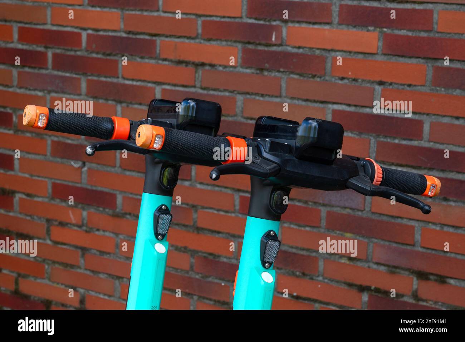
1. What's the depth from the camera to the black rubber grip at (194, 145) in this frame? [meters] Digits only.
1.373
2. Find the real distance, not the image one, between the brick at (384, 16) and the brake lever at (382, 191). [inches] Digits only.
29.6
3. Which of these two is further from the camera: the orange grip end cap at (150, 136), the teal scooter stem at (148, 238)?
teal scooter stem
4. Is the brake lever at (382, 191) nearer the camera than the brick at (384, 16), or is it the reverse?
brake lever
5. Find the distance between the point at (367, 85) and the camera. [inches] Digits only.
83.5
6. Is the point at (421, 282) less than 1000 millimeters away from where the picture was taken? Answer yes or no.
No.
